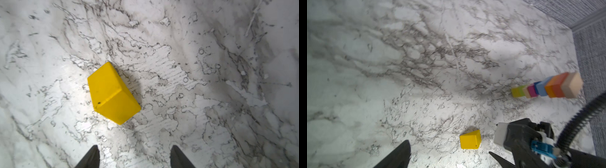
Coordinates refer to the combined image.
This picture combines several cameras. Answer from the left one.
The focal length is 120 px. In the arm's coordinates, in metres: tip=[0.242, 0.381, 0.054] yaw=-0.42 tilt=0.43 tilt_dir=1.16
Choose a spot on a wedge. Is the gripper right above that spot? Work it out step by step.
Wedge: pixel (112, 92)
Going straight down, the gripper lands at: (134, 130)
Offset right in the image ≈ -0.018 m
Offset up in the image ≈ 0.041 m
Image right, in the arm's axes = (cos(yaw), sin(yaw)) = (cos(-0.42), sin(-0.42)) = (0.913, -0.408)
Image up, in the arm's axes = (-sin(yaw), cos(yaw)) = (0.408, 0.913)
Move = offset right × image right + offset up × image up = -0.018 × (0.913, -0.408) + 0.041 × (0.408, 0.913) = (0.000, 0.045) m
New position = tip + move = (0.242, 0.381) + (0.000, 0.045) = (0.242, 0.426) m
Length of the move = √(0.000² + 0.045²) = 0.045 m
Lined up (within 0.02 m)? 0.045 ≥ 0.02, so no
